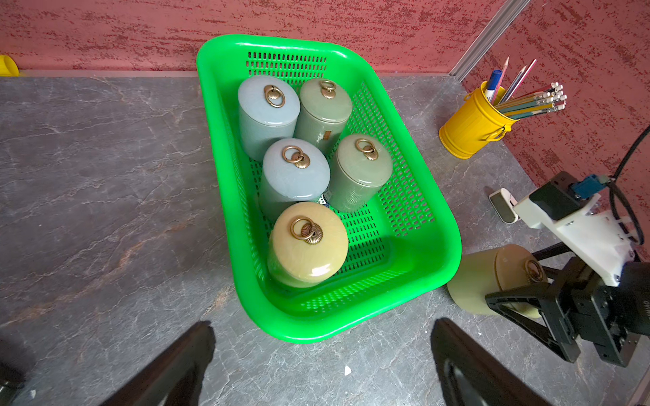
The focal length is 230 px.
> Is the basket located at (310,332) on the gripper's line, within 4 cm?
no
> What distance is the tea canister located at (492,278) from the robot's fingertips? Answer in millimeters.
My estimate: 277 mm.
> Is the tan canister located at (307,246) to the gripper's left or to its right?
Left, judging by the image.
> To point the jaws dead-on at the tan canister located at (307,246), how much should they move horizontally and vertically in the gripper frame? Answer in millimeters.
Move 14 mm left and 46 mm down.
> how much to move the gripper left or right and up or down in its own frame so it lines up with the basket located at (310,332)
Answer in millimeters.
Shift 10 mm left and 87 mm down.
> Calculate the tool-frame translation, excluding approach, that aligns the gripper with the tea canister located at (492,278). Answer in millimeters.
You'd move 207 mm right and 114 mm down.
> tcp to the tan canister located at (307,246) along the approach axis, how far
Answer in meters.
0.115 m forward.
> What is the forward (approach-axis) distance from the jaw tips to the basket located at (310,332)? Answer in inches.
That'd be 2.4 in.
